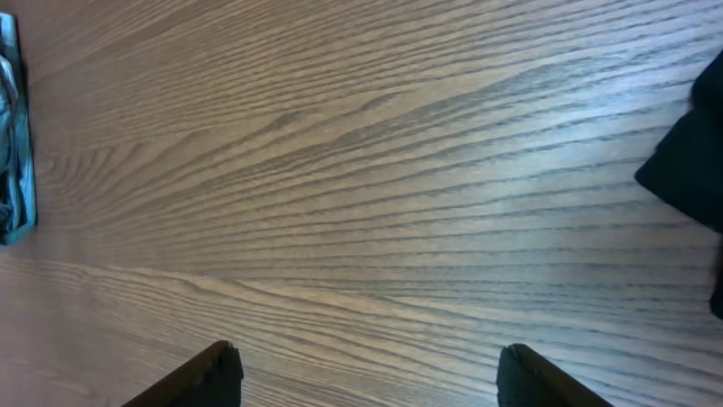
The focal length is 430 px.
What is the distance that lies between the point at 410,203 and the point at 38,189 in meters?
0.51

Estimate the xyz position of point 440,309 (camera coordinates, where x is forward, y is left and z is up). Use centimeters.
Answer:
(24.0, -4.5, -6.0)

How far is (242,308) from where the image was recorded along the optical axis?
0.34 m

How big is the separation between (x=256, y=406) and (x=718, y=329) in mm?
315

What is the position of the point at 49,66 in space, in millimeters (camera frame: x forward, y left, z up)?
(461, 337, 148)

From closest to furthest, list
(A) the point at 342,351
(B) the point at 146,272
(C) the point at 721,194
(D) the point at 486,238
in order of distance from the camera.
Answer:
(C) the point at 721,194
(D) the point at 486,238
(A) the point at 342,351
(B) the point at 146,272

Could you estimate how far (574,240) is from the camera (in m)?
0.20

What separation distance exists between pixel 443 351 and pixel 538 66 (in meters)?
0.16

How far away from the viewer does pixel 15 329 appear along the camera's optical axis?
2.127 ft

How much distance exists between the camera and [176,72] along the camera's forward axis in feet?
1.12

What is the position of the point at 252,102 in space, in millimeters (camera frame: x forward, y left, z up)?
(299, 76, 71)

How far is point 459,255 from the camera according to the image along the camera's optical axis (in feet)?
0.75

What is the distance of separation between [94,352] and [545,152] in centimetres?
54.4

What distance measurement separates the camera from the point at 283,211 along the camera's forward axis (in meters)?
0.30

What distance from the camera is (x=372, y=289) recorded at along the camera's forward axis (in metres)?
0.27

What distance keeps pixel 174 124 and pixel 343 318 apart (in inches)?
8.35

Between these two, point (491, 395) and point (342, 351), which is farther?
point (342, 351)

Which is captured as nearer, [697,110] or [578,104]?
[697,110]

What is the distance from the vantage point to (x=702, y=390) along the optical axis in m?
0.18

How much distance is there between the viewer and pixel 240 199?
1.053 ft

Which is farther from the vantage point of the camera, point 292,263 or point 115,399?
point 115,399

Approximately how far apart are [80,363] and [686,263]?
631mm

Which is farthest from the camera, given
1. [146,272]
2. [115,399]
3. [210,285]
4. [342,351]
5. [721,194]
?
[115,399]
